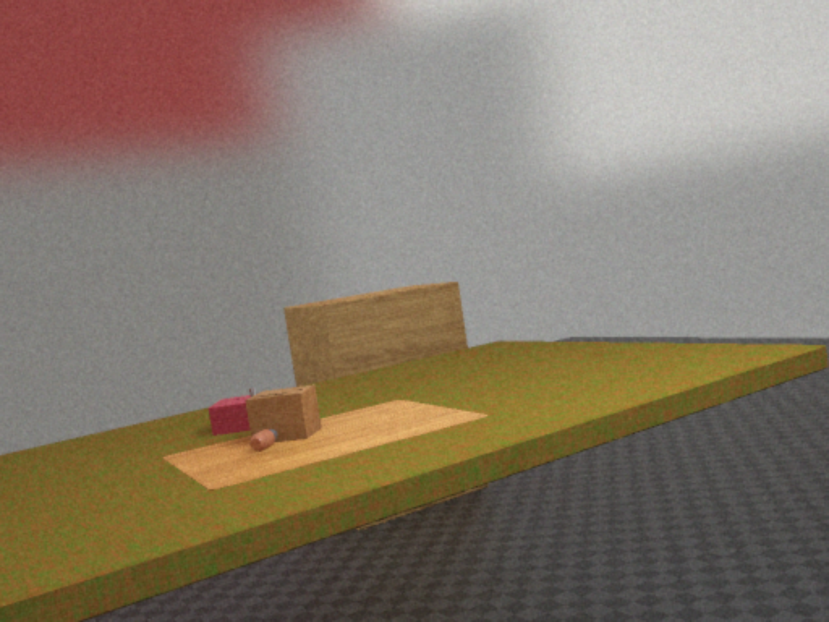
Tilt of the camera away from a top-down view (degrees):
86°
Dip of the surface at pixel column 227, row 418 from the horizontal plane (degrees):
90°
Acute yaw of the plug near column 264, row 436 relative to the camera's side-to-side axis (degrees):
72°
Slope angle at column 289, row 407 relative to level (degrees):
90°
